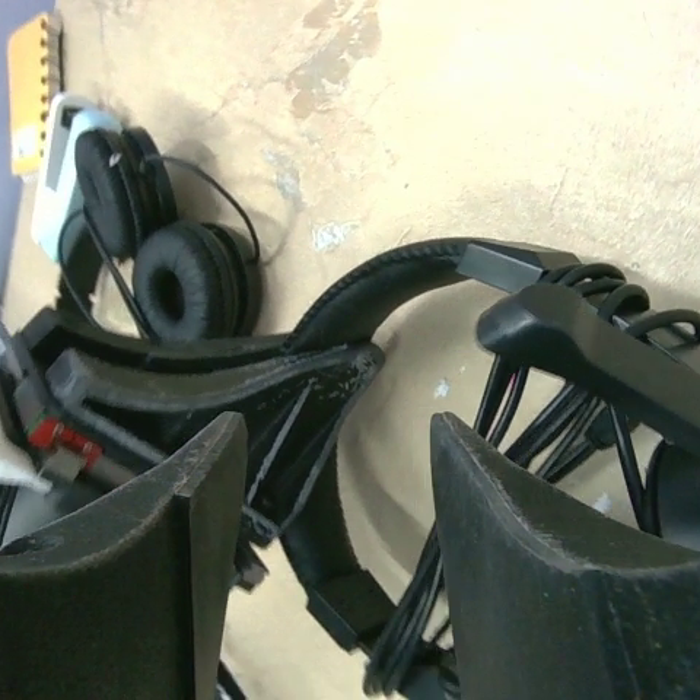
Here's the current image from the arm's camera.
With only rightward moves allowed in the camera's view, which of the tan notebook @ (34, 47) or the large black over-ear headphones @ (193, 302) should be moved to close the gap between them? The tan notebook
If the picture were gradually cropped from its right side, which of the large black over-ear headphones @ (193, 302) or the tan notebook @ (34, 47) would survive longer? The tan notebook
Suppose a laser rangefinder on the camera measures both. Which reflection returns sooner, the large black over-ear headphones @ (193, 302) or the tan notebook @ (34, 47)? The large black over-ear headphones
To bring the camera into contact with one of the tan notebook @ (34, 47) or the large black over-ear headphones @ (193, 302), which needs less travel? The large black over-ear headphones
